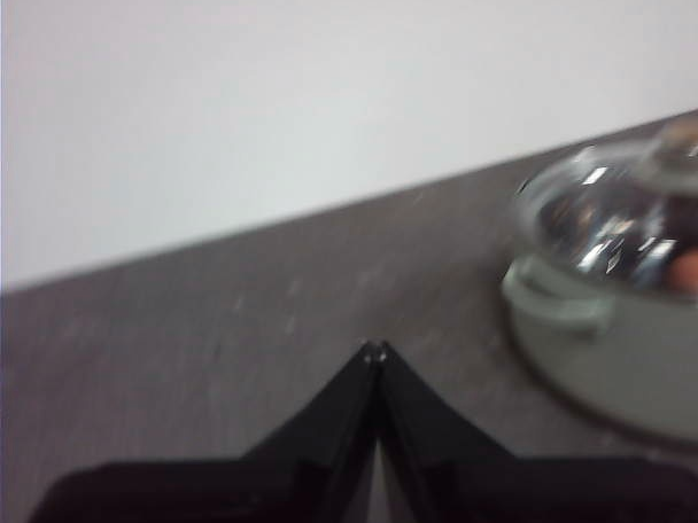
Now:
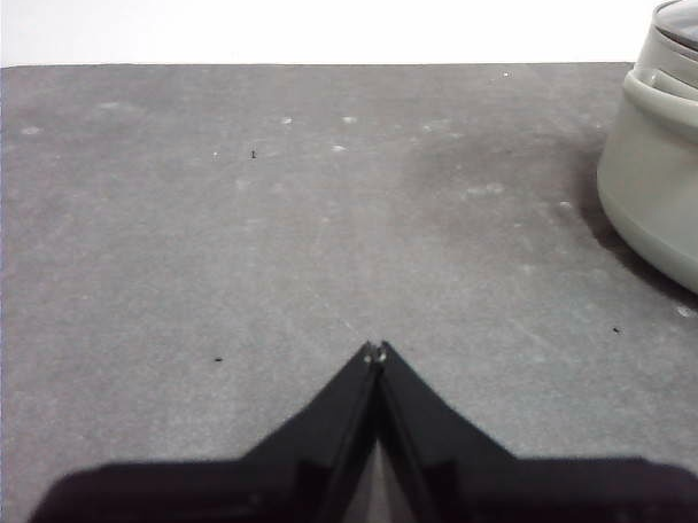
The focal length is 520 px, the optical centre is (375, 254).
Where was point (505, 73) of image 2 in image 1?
[418, 198]
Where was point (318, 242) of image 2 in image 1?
hidden
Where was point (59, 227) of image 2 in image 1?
hidden
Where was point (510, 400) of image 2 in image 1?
out of view
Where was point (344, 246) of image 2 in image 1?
hidden
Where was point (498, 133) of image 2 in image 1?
[424, 272]
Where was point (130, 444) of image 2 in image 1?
out of view
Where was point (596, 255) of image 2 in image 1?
[526, 395]
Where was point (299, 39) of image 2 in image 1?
[231, 211]
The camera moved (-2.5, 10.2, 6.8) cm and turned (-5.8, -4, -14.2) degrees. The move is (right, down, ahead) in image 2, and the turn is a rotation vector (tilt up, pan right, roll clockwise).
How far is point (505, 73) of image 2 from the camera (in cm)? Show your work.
Same point in image 1: (418, 198)
Lens distortion: small
With the camera's turn undone = (418, 198) rotated by (5.8, 4, 14.2) degrees = (475, 161)
Shift in y = 161 − 73 = 88 px
Pixels from centre = 161 − 254 = -93 px
Depth = (focal length × move down − pixels from centre × move ahead) / shift = (520 × 10.2 − (-93) × 6.8) / 88 = (5304 − (-632.4)) / 88 = 5936.4 / 88 = 67.5 cm
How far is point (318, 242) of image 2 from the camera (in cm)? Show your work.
Same point in image 1: hidden, so can't triangulate
Depth by eye ≈ 36.0 cm
